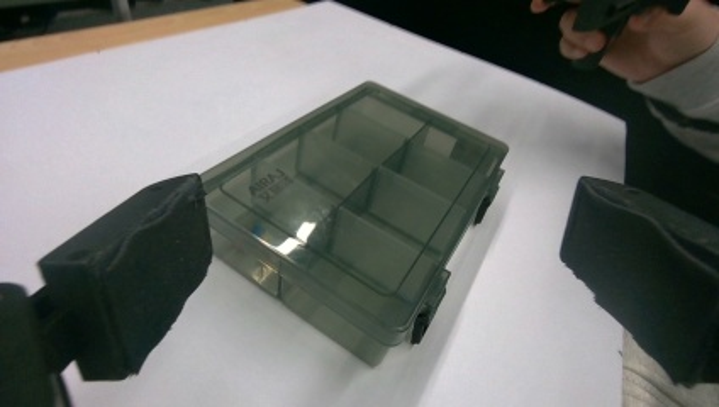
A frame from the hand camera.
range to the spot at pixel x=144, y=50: 15 inches
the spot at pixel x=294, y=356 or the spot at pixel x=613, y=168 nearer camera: the spot at pixel x=294, y=356
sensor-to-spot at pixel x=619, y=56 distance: 13 inches
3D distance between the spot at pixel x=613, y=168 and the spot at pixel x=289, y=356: 16 inches
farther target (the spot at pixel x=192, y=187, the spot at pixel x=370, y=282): the spot at pixel x=370, y=282
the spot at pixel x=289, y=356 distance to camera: 7 inches
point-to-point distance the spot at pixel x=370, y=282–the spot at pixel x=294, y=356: 2 inches
